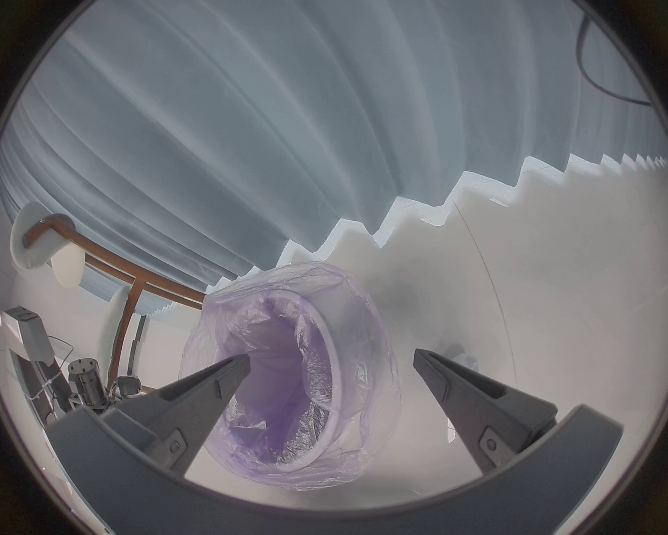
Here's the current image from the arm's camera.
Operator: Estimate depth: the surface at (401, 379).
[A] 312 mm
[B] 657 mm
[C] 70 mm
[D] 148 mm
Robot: A
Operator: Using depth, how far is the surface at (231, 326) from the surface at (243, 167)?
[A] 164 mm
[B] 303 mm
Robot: B
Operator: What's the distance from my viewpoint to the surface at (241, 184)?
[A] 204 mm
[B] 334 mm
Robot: B
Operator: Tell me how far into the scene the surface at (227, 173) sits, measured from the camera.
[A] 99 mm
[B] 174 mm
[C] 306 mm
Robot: C
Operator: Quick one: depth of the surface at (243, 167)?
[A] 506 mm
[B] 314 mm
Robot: B
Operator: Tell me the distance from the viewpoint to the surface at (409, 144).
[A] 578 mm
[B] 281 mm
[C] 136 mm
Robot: B
